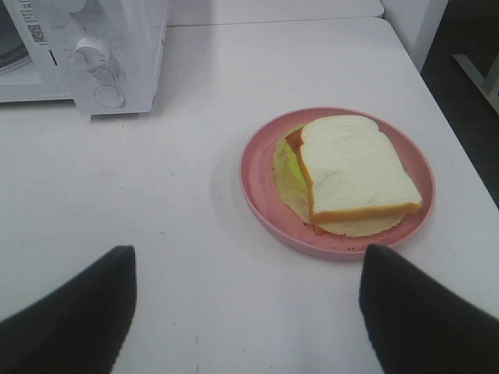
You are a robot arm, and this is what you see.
Tool tip moves 44 centimeters along its heading. Still short of the white sliced-bread sandwich at (357, 179) afterwards? Write 1 for yes and 0 for no.
Answer: 0
Tool tip moves 20 centimeters along its heading. Still short of the round button at (110, 97) afterwards? Write 1 for yes and 0 for no.
Answer: 1
Tool tip moves 40 centimeters along its heading. Still short of the pink plate at (274, 214) afterwards? Write 1 for yes and 0 for no.
Answer: 0
The white sliced-bread sandwich at (357, 179) is on the left or the right of the end effector?
Answer: right
